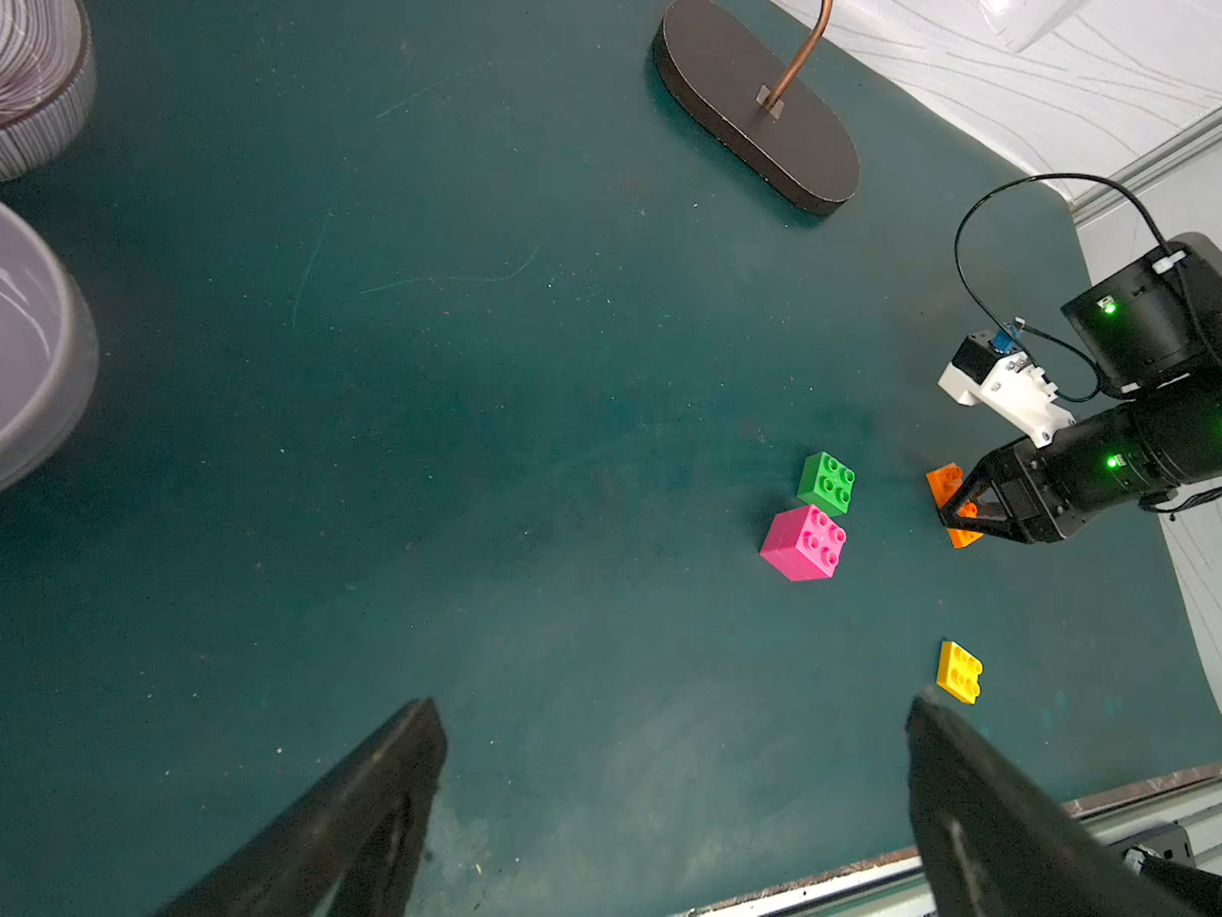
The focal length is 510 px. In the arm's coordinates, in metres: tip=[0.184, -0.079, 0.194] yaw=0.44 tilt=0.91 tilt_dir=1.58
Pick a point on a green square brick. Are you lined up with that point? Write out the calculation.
Green square brick: at (826, 482)
Going straight down, the gripper lands at: (503, 670)
Error right in the picture ≈ 0.202 m
Error up in the picture ≈ 0.107 m
Picture right, in the arm's axes = (cos(yaw), sin(yaw)) = (cos(0.44), sin(0.44)) = (0.905, 0.426)
Picture up, in the arm's axes = (-sin(yaw), cos(yaw)) = (-0.426, 0.905)
Move = error right × picture right + error up × picture up = 0.202 × (0.905, 0.426) + 0.107 × (-0.426, 0.905) = (0.137, 0.183) m
Target = tip + move = (0.184, -0.079) + (0.137, 0.183) = (0.321, 0.104) m
Distance to move = √(0.137² + 0.183²) = 0.229 m
Lined up (within 0.02 m)? 0.229 ≥ 0.02, so no
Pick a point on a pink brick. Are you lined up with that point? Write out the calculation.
Pink brick: at (806, 539)
Going straight down, the gripper lands at: (503, 670)
Error right in the picture ≈ 0.163 m
Error up in the picture ≈ 0.065 m
Picture right, in the arm's axes = (cos(yaw), sin(yaw)) = (cos(0.44), sin(0.44)) = (0.905, 0.426)
Picture up, in the arm's axes = (-sin(yaw), cos(yaw)) = (-0.426, 0.905)
Move = error right × picture right + error up × picture up = 0.163 × (0.905, 0.426) + 0.065 × (-0.426, 0.905) = (0.120, 0.128) m
Target = tip + move = (0.184, -0.079) + (0.120, 0.128) = (0.304, 0.049) m
Distance to move = √(0.120² + 0.128²) = 0.175 m
Lined up (within 0.02 m)? 0.175 ≥ 0.02, so no
